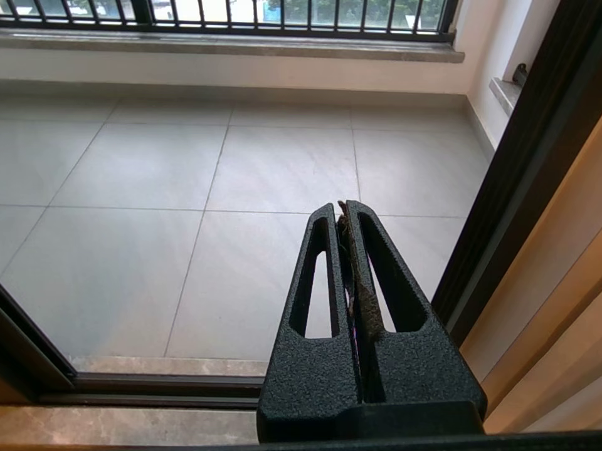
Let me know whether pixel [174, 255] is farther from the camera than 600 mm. Yes.
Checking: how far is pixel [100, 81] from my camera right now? Approximately 205.7 cm.
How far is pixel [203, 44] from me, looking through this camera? Approximately 189.8 cm.
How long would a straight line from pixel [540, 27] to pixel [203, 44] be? Approximately 144.7 cm.
